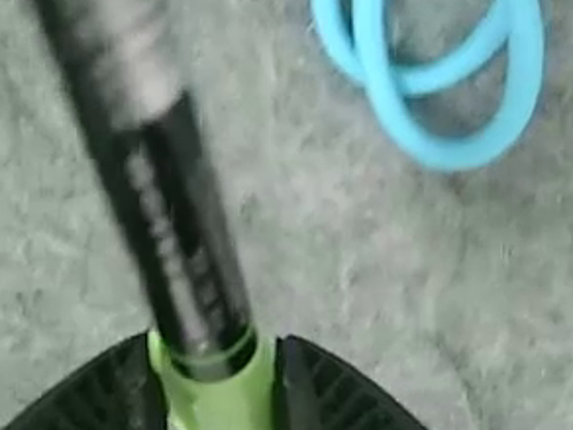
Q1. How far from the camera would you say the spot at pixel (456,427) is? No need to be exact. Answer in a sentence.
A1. Looking through the camera, the spot at pixel (456,427) is about 9 inches away.

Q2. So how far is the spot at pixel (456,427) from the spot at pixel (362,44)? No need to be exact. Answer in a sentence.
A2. The spot at pixel (456,427) and the spot at pixel (362,44) sit about 4 inches from each other.

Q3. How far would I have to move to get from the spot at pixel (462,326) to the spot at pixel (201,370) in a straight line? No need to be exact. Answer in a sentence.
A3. A string stretched from the spot at pixel (462,326) to the spot at pixel (201,370) would measure 4 inches.

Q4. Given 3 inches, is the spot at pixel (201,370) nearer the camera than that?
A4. No.

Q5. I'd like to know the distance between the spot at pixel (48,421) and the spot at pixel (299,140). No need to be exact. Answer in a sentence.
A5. distance from the spot at pixel (48,421) to the spot at pixel (299,140) is roughly 4 inches

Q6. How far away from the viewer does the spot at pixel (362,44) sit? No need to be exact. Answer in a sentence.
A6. Along the camera's viewing axis, the spot at pixel (362,44) is 7 inches out.

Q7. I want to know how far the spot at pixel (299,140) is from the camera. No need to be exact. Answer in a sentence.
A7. The distance from the camera to the spot at pixel (299,140) is 7 inches.

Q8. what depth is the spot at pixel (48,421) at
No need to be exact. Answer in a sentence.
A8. Measured from the camera, the spot at pixel (48,421) is 4 inches away.

